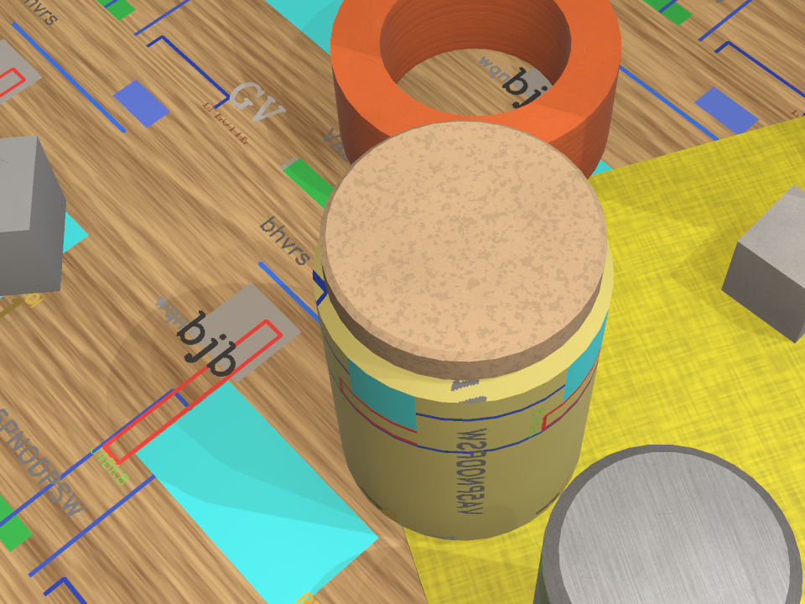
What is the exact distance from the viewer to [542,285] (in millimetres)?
358

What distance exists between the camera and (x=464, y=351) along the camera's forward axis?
0.349m

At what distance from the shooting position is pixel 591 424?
485 mm

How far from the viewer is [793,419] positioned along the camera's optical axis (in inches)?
19.01

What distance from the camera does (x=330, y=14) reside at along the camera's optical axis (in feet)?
1.952

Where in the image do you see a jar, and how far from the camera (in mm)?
(462, 324), 353 mm

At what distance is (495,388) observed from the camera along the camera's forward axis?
14.27 inches

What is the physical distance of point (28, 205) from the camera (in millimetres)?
492

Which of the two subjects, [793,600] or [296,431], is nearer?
[793,600]

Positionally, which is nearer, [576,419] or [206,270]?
[576,419]

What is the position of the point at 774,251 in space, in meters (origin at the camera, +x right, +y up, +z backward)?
(0.136, 0.019, -0.479)

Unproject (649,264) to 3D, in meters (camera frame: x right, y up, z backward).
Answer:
(0.098, 0.015, -0.519)

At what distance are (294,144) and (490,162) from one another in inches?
7.63

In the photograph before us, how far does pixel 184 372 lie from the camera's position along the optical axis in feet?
1.655

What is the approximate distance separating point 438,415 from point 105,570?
0.162m

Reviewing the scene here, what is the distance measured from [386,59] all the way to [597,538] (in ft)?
0.889

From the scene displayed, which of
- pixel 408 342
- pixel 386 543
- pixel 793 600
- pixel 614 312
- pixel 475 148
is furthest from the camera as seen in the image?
pixel 614 312

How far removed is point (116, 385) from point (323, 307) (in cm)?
15.4
